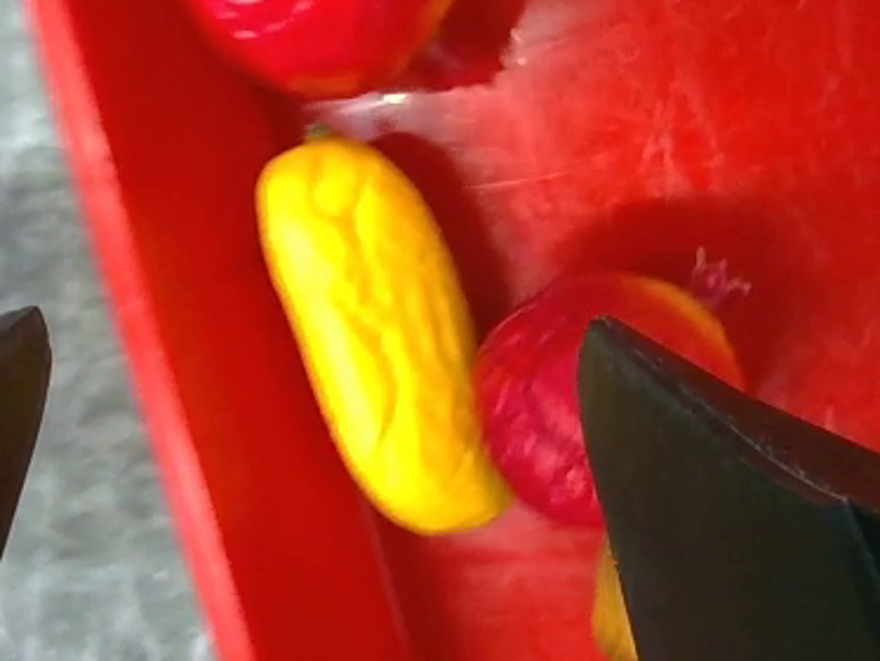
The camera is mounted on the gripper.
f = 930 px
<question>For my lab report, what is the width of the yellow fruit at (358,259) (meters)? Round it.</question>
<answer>0.05</answer>
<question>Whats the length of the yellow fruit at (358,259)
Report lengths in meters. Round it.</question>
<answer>0.12</answer>
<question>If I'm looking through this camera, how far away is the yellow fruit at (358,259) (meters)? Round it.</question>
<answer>0.25</answer>
